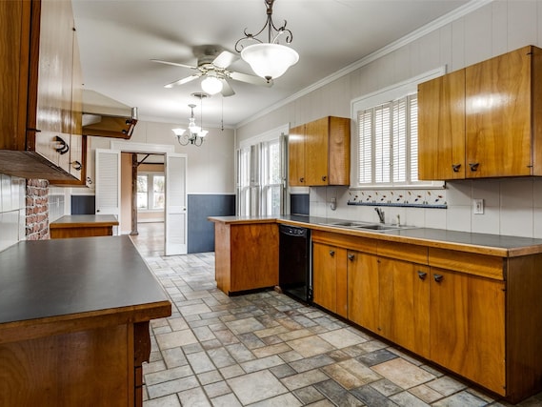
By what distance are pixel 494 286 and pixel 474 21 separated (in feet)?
7.00

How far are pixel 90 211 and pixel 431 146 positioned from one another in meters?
5.94

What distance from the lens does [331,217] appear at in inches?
170

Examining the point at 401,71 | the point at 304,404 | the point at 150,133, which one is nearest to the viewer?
the point at 304,404

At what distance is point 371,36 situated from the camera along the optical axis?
3259 millimetres

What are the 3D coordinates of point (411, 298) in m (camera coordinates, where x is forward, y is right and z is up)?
(2.49, 1.05, -0.72)

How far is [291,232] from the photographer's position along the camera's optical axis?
3.94 m

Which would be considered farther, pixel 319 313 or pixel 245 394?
pixel 319 313

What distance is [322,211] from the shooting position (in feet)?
14.8

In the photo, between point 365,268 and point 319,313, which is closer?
point 365,268

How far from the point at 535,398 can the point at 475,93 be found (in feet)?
6.55

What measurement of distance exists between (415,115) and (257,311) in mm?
2546

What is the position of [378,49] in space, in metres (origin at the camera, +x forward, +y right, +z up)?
(3.52, 1.15, 1.65)

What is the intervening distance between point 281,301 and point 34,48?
3.46 metres

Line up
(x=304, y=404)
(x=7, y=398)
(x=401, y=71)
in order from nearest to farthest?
(x=7, y=398), (x=304, y=404), (x=401, y=71)

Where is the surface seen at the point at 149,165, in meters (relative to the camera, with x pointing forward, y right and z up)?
(12.73, -4.81, 1.50)

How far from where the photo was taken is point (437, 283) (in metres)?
2.28

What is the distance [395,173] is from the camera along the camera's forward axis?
3401 millimetres

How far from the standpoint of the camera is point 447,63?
2.92 metres

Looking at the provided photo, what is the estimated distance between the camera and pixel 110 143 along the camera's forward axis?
6.24 meters

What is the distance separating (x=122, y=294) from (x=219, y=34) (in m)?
2.92

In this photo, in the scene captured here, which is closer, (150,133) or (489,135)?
(489,135)

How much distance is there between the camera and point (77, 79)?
198cm
